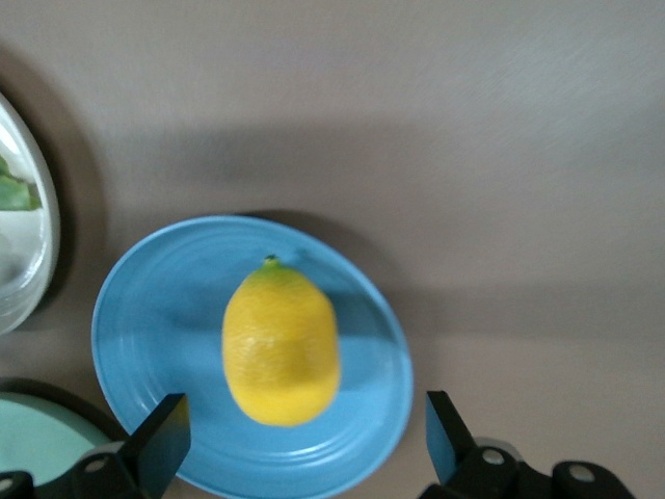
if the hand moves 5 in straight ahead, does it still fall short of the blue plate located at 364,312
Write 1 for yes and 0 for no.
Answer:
0
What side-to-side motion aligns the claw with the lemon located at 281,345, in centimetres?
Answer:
left 1.5 cm
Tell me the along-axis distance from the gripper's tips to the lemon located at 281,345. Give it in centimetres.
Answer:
roughly 3.5 cm
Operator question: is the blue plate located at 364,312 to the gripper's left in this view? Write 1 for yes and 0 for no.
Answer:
0
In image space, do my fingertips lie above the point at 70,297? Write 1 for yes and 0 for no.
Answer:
0
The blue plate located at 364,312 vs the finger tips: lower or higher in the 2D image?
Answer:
higher
